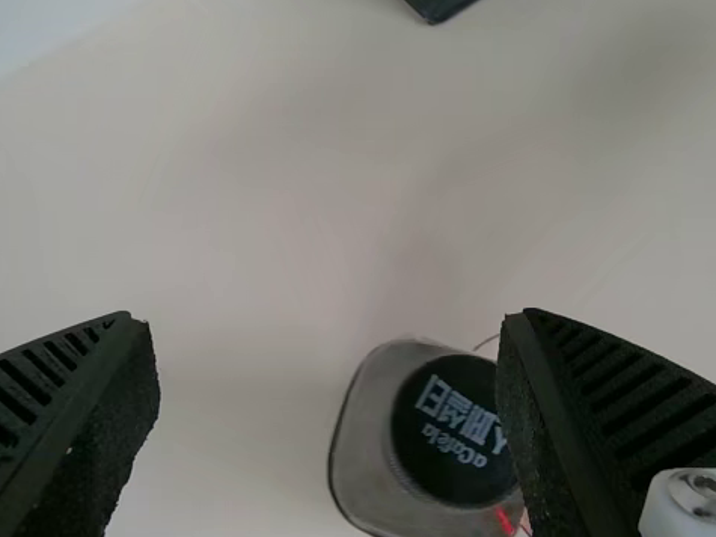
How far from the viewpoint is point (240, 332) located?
324 millimetres

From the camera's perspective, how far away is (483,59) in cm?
39.0

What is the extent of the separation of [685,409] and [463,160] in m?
0.29

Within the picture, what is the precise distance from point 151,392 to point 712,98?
0.41 meters

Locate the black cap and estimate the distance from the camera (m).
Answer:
(454, 432), 0.146 m

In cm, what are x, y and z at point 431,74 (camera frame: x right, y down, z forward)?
(4.8, -12.7, 38.5)

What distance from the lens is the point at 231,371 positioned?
1.038 ft

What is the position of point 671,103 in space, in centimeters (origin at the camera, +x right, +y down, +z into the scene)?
(20.7, -10.9, 38.3)

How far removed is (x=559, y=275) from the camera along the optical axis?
340 mm

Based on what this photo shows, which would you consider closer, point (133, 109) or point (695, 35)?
point (133, 109)

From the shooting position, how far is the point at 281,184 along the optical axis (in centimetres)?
35.5

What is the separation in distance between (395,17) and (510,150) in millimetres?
124

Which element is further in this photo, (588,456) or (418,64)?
(418,64)

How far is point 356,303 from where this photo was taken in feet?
1.09

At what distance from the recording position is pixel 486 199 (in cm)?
35.5

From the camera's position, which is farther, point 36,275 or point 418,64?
point 418,64

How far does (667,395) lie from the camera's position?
0.09 m

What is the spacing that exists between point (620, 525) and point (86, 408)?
76 mm
